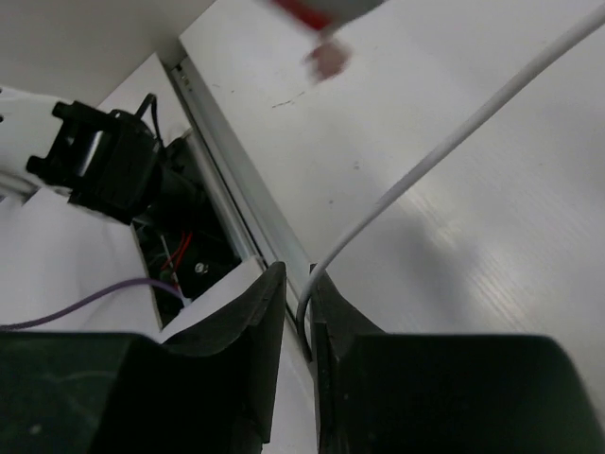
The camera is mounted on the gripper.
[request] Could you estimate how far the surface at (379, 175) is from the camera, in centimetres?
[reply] Approximately 32.2cm
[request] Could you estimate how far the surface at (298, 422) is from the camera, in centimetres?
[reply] Approximately 27.5cm
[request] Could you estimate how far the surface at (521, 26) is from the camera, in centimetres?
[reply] Approximately 30.9cm
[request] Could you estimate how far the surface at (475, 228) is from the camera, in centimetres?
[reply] Approximately 27.2cm
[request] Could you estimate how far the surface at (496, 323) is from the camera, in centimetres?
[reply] Approximately 24.5cm
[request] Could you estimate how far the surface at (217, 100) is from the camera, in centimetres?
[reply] Approximately 45.8cm
